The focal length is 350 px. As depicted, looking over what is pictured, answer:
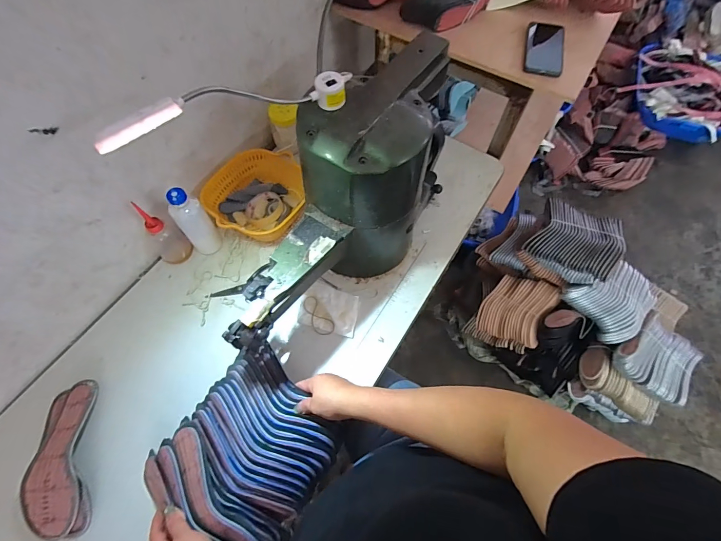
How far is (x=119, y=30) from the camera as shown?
51.7 cm

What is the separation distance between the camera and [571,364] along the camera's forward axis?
47.34 inches

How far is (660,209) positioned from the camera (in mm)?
1685

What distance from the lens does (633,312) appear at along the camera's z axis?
1.096 meters

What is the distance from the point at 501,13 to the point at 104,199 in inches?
37.55

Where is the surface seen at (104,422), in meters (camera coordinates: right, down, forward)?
(-0.447, 0.266, 0.606)

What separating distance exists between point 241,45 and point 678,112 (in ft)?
6.949

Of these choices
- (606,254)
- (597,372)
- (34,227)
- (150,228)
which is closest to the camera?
(34,227)

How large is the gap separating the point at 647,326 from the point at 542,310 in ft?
1.009

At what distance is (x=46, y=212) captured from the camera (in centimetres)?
52.7

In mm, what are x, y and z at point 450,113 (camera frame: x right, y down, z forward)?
(318, -555, 1233)

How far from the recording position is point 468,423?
36.3 cm

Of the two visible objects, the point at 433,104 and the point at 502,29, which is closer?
the point at 502,29

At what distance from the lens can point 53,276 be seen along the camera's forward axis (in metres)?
0.594

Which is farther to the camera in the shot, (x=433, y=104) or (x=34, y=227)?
(x=433, y=104)

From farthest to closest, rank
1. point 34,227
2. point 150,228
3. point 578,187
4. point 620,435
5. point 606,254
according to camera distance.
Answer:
point 578,187, point 620,435, point 606,254, point 150,228, point 34,227

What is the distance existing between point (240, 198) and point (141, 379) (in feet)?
1.387

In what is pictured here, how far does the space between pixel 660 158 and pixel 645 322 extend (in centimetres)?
133.4

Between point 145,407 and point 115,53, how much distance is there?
0.587m

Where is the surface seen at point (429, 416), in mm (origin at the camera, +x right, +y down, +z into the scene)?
(79, 168, 399)

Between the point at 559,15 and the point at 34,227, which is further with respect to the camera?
the point at 559,15

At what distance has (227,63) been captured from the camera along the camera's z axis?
681mm

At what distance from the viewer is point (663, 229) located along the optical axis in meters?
1.658
